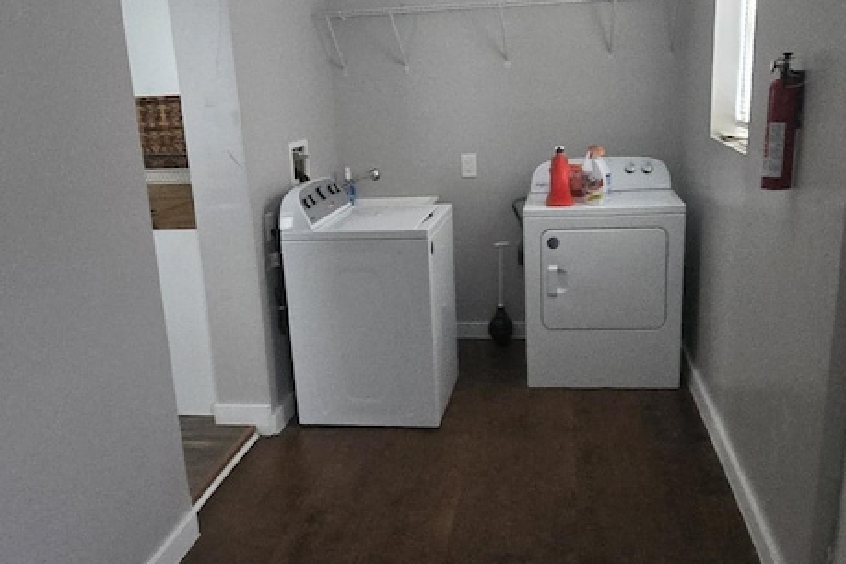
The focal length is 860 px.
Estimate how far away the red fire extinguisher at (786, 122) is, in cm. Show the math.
Opposite edges: (789, 53), (776, 191)
Physical size ≈ 34.1 cm
Size in the image = √((789 − 776)² + (191 − 53)²) = 139 px
Distance from the camera = focal length × physical size ÷ size in the image = 860 × 34.1 ÷ 139 = 211.0 cm
